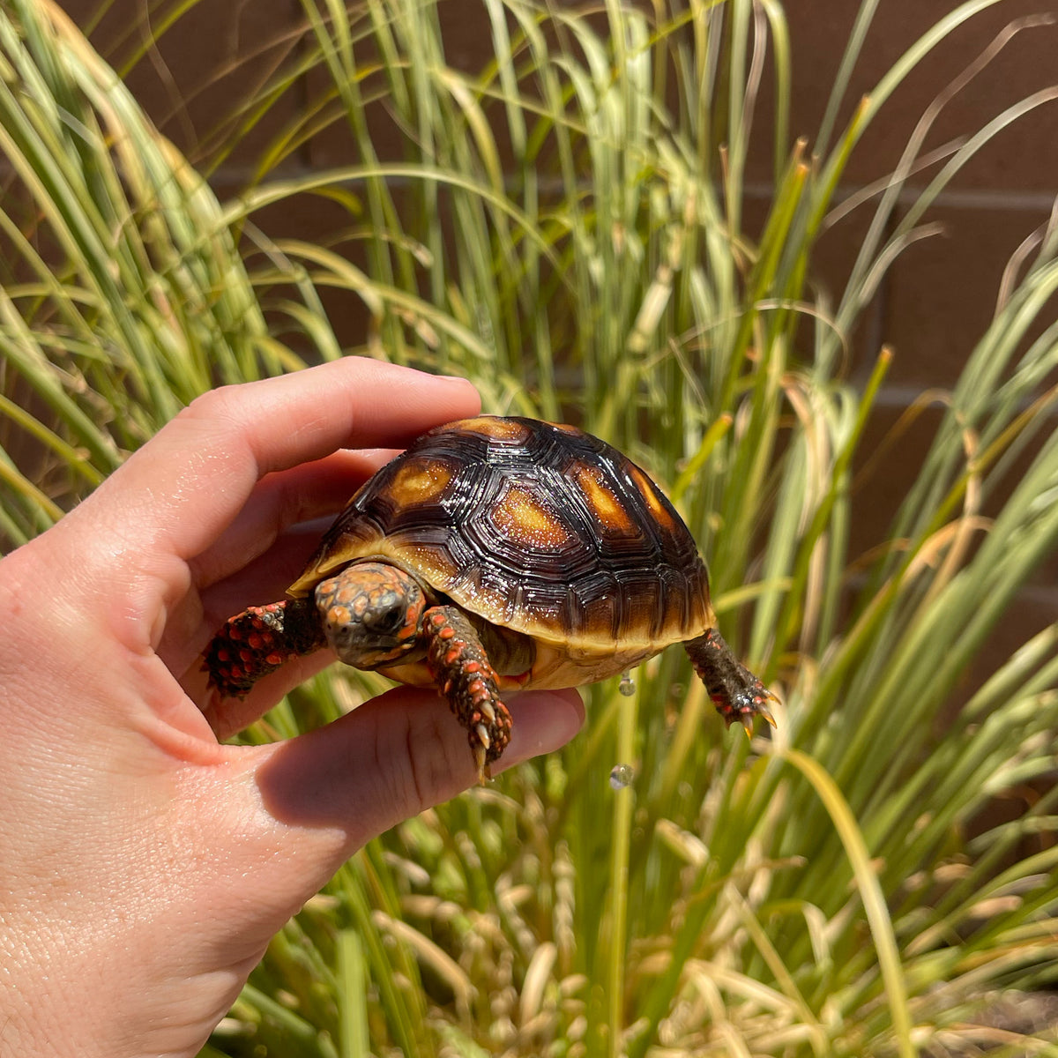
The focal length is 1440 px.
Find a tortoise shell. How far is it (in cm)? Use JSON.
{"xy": [530, 543], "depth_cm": 24.1}
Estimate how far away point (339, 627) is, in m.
0.220
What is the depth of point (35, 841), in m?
0.216
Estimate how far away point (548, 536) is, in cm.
24.3
